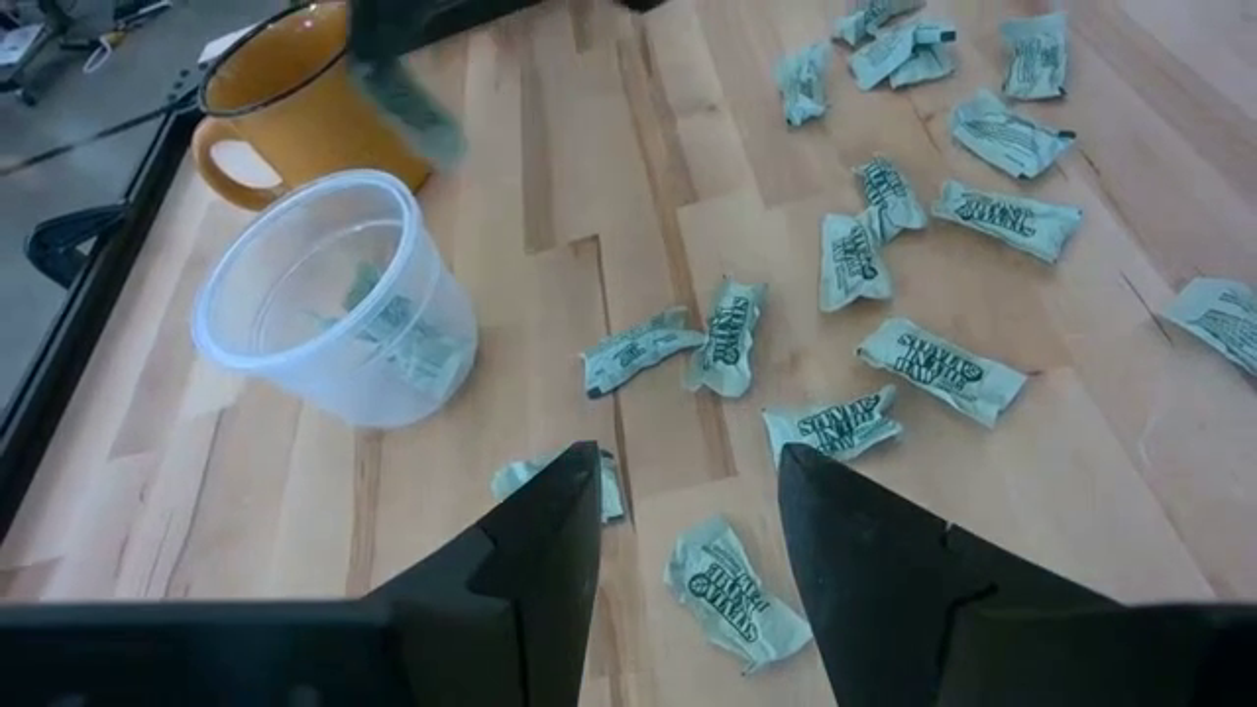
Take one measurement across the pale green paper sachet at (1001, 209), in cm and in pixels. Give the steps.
True span: about 5.5 cm
Opposite edges: (943, 186), (1069, 237)
Span in the image = sqrt((1069 - 943)^2 + (237 - 186)^2) = 136 px
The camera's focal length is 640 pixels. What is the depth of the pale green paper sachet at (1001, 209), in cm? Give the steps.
Distance = focal length * true span / span in the image = 640 * 5.5 / 136 = 25.9 cm
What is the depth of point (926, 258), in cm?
27.7
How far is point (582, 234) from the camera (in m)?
0.348
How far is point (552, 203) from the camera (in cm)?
37.0
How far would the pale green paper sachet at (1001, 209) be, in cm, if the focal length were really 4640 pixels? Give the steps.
Distance = focal length * true span / span in the image = 4640 * 5.5 / 136 = 187.6 cm
